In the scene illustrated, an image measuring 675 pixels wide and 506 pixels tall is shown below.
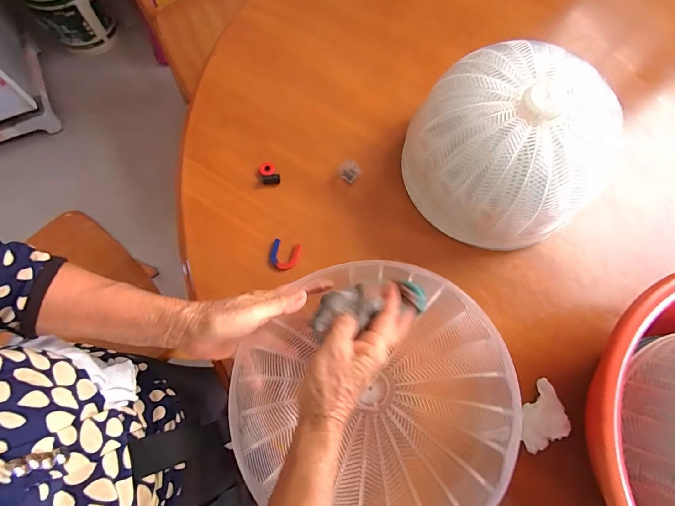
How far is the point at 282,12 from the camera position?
62.5cm

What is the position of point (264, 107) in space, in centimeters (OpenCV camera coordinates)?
(-11.1, -22.0, 55.6)

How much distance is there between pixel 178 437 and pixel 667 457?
1.488 feet

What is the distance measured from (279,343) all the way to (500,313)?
28.2 centimetres

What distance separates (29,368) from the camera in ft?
0.84

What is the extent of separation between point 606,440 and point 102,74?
189.8 cm

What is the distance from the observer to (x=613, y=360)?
35.7 centimetres

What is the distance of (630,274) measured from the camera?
0.48 m

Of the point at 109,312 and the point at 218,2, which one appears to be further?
the point at 218,2

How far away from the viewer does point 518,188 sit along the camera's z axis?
39.3cm

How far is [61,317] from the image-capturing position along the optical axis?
11.86 inches

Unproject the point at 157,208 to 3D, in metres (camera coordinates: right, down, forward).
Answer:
(-0.760, -0.186, 1.549)

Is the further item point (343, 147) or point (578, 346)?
point (343, 147)

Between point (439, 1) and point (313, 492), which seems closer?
point (313, 492)

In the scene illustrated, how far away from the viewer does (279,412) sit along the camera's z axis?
0.41 metres

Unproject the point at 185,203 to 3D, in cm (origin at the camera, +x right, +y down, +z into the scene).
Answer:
(-20.7, -6.7, 50.0)

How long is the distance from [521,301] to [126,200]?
1.56 metres

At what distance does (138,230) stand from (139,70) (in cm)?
64.8

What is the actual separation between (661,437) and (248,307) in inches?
15.76

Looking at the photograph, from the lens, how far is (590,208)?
510 millimetres

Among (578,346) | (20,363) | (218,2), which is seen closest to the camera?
(20,363)

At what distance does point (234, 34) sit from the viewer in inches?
24.20

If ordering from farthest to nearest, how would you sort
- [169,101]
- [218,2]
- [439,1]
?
[169,101] → [218,2] → [439,1]
